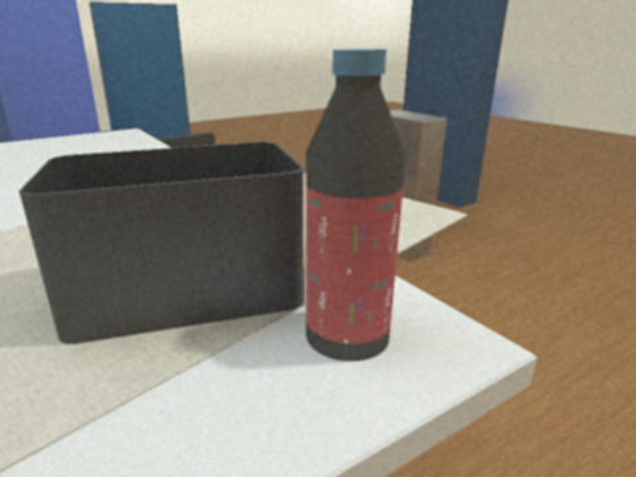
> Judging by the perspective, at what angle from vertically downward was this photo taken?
around 66 degrees
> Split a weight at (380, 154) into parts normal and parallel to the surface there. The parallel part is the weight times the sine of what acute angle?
around 65 degrees
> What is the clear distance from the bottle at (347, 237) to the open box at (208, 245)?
around 1.8 cm
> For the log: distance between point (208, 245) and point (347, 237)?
around 10.4 cm
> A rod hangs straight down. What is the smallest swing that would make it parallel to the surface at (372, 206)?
around 0 degrees
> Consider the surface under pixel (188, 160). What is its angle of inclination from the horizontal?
around 90 degrees
